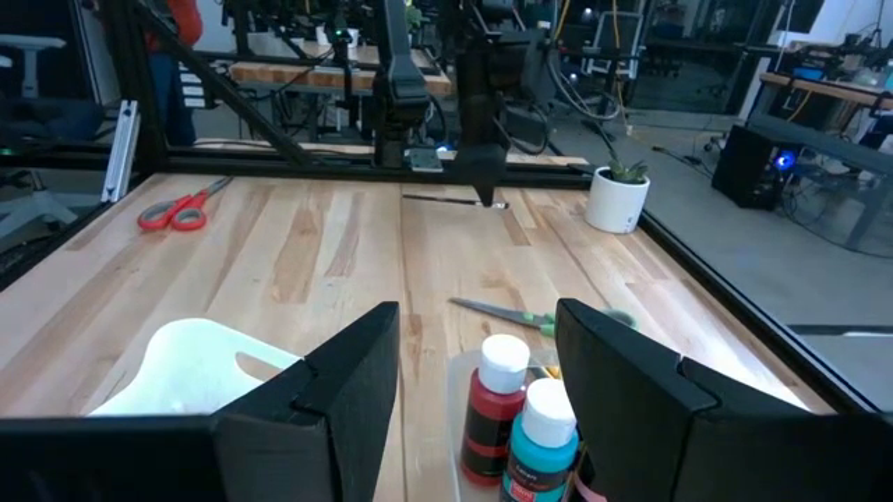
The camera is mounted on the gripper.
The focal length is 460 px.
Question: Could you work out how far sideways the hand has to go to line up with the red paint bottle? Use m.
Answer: 0.017 metres right

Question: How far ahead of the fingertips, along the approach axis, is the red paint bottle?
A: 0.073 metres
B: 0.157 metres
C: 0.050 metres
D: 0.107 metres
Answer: D

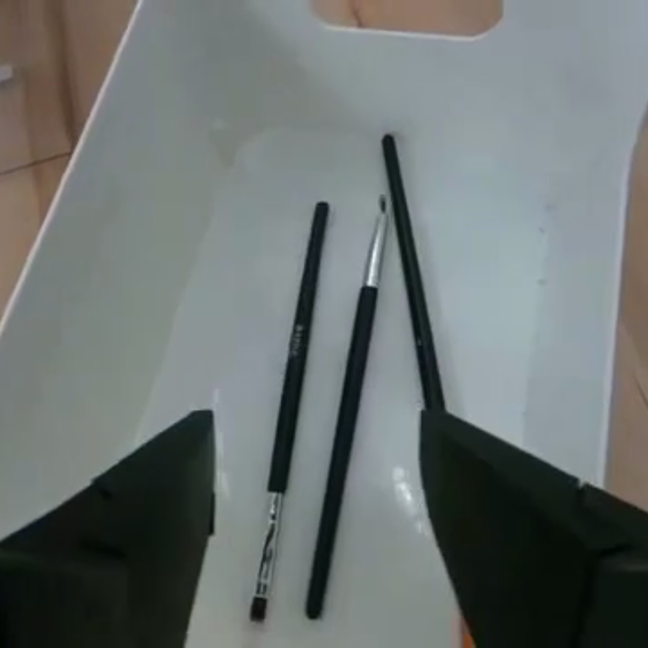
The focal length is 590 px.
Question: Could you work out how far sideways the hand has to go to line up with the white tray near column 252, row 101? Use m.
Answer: 0.016 metres left

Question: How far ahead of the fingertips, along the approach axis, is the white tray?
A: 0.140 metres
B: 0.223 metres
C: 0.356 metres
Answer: A

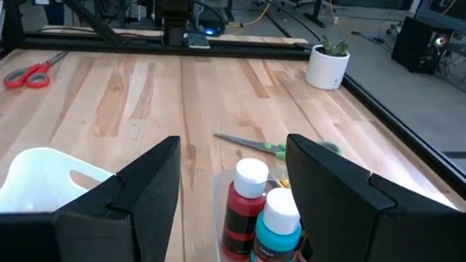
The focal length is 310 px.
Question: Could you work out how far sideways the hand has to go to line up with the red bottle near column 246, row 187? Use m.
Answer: 0.017 metres right

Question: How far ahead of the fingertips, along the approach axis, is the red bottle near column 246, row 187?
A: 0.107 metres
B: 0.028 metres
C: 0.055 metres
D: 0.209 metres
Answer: A

